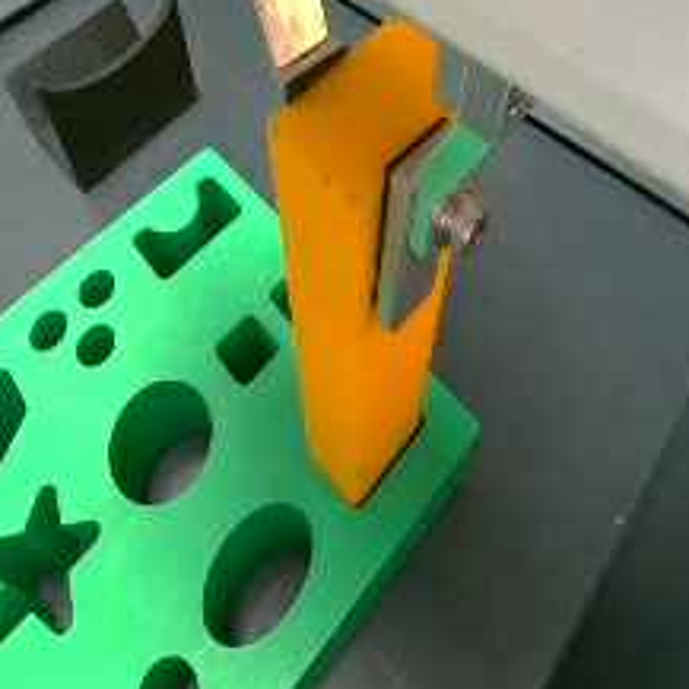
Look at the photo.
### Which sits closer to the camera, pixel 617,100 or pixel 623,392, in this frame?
Going with pixel 617,100.

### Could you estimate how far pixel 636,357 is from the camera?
Close to 12.5 inches.

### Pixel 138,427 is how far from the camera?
Close to 10.5 inches.

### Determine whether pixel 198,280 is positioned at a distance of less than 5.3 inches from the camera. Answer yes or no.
no

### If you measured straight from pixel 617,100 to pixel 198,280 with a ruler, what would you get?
It comes to 10.0 inches.

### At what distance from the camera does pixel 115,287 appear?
Roughly 11.3 inches.

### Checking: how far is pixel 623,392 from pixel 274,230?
I get 8.8 inches.

